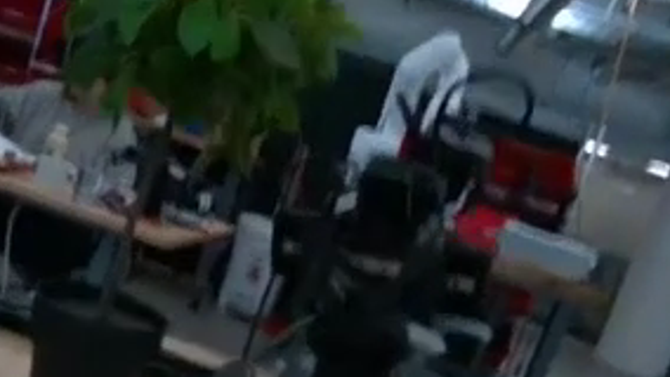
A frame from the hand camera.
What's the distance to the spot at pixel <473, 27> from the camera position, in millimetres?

4907 millimetres

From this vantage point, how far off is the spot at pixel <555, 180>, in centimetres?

419.1 centimetres

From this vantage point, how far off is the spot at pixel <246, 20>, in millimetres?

538 millimetres

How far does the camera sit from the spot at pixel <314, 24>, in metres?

0.594 metres

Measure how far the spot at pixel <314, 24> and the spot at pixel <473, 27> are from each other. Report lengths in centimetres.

447.6 centimetres

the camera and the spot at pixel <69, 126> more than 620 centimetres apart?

No

